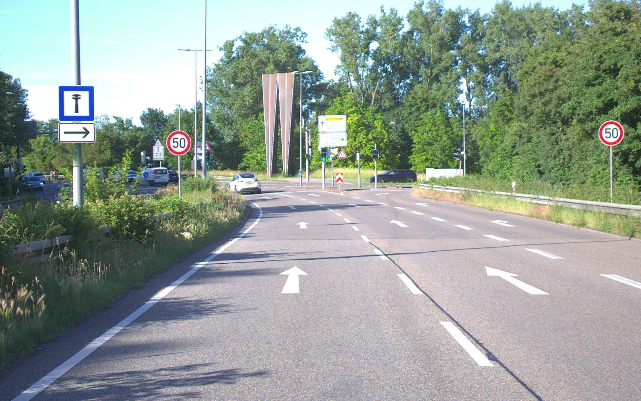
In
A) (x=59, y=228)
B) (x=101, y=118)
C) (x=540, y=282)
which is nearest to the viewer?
(x=59, y=228)

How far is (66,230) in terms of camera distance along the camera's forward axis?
50.4ft

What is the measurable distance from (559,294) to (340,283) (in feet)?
11.0

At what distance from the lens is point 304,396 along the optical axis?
26.9 feet

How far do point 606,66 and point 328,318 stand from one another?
3820 centimetres

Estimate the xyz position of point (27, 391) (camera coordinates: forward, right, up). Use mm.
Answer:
(8337, -2121, -1407)

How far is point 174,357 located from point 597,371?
11.8 feet

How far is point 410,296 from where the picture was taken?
15187 millimetres

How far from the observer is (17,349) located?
9.79m

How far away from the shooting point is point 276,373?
30.0 feet

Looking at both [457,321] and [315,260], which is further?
[315,260]

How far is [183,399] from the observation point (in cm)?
806

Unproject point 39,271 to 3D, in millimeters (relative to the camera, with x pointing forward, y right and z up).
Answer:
(12243, -2989, -797)

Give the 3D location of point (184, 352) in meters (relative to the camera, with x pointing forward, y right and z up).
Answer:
(10.34, -1.21, -1.40)

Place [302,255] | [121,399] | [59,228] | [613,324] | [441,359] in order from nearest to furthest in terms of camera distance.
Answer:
1. [121,399]
2. [441,359]
3. [613,324]
4. [59,228]
5. [302,255]

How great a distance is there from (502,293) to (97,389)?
28.0 ft

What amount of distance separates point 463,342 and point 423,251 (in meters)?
13.7

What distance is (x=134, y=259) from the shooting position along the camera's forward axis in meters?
17.8

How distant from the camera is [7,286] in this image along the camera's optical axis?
11.3 meters

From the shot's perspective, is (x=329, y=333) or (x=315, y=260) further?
(x=315, y=260)

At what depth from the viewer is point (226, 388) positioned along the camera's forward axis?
334 inches

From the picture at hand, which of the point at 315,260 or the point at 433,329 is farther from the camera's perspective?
the point at 315,260

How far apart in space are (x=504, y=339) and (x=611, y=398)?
3.03m
